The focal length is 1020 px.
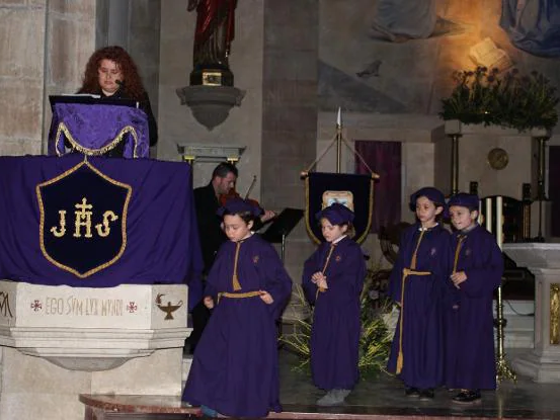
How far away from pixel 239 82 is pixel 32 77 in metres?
9.15

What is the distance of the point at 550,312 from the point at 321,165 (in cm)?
797

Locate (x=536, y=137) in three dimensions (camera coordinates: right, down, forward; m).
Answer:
(4.26, -1.21, 17.03)

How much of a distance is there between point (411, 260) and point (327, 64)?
988 cm

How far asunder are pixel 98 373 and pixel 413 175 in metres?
11.6

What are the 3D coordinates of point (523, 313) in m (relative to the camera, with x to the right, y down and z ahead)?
(2.99, 1.27, 12.61)

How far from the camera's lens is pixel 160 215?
669 centimetres

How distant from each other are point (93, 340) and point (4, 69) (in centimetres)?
222

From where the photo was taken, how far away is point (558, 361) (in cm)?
943

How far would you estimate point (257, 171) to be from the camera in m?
16.2

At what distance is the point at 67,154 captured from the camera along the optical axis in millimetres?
6642

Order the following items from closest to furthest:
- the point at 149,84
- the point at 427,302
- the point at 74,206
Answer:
1. the point at 74,206
2. the point at 427,302
3. the point at 149,84

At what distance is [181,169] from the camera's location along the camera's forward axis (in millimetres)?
6726

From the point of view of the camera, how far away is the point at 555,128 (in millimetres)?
17894

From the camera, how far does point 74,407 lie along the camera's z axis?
22.9ft

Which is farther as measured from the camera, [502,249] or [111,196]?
[502,249]

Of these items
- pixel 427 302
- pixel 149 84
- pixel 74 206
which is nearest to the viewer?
pixel 74 206

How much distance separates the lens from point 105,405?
6727mm

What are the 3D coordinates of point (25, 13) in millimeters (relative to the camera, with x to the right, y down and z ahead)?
(-1851, -1430, 7413)

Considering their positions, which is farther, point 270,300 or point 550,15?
point 550,15

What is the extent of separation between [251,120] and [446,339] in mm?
8705

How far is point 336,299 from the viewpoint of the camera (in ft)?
25.5

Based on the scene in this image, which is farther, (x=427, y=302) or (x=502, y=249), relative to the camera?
(x=502, y=249)
